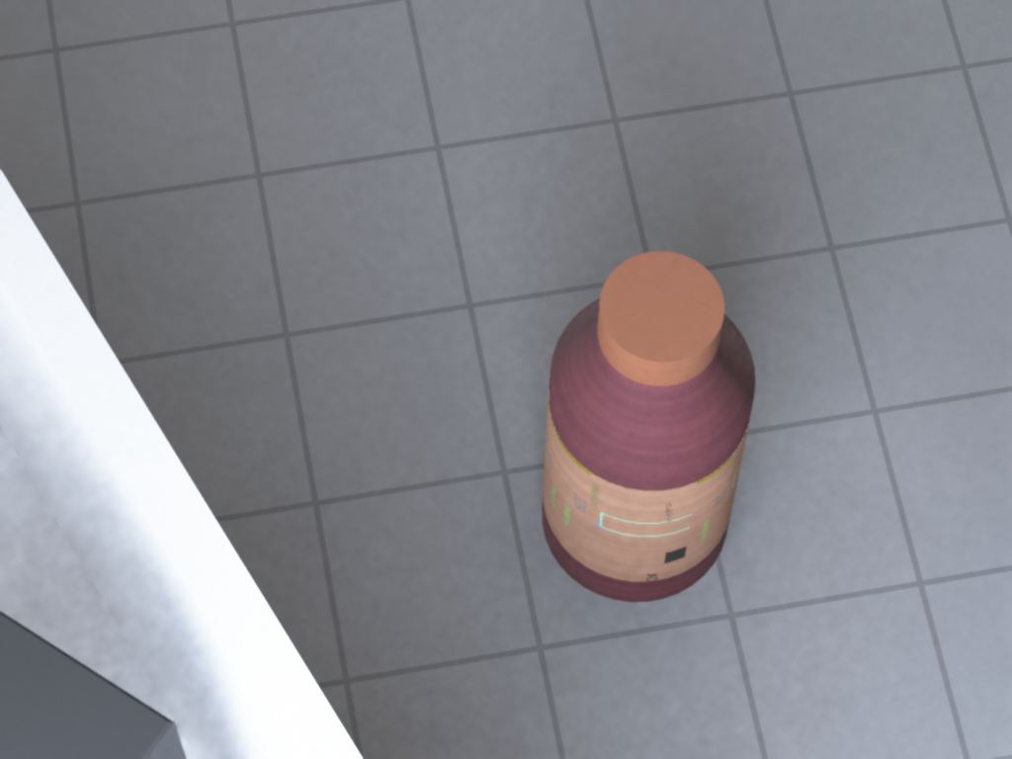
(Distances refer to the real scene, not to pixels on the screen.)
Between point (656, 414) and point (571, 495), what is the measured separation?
5.4 centimetres

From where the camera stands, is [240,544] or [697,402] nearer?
[697,402]

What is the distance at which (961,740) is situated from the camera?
2.661ft

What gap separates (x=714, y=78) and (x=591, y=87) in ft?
0.120

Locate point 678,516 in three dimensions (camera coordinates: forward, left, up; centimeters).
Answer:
(77.7, -4.4, -3.5)

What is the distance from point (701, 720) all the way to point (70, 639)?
6.73 inches

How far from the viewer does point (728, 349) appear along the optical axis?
747 millimetres

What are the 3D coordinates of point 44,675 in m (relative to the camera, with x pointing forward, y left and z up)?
(0.618, 0.094, -0.060)

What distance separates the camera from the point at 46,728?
2.010 feet

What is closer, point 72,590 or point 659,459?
point 659,459

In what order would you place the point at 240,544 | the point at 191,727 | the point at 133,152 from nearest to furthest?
the point at 191,727, the point at 240,544, the point at 133,152

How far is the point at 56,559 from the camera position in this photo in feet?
2.714

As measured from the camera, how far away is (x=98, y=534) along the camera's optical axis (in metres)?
0.752

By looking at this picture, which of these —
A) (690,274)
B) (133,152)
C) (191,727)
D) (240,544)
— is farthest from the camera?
(133,152)

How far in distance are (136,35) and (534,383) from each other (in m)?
0.165

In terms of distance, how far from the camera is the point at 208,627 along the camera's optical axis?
644mm

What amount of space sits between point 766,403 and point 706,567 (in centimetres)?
5.6

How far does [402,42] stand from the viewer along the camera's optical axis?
0.905 metres

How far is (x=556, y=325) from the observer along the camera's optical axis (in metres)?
0.864

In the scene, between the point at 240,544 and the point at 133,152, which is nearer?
the point at 240,544

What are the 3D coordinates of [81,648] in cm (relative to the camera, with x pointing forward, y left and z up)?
(81.6, 11.4, -7.2)

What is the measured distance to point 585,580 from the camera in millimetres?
824

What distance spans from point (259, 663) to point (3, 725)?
56 mm
